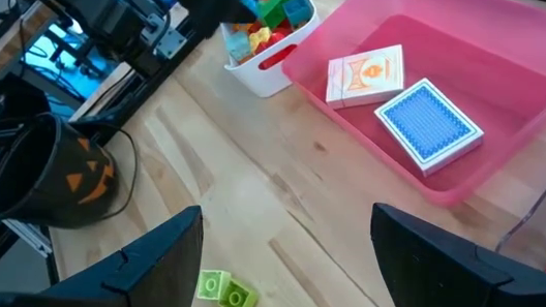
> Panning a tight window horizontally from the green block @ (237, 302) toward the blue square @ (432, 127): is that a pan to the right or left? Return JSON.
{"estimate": "right"}
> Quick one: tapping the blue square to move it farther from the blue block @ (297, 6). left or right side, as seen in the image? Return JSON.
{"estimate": "left"}
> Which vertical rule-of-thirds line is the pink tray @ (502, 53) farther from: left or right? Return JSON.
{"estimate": "left"}
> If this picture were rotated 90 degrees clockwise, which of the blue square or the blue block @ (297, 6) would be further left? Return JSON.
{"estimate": "the blue square"}
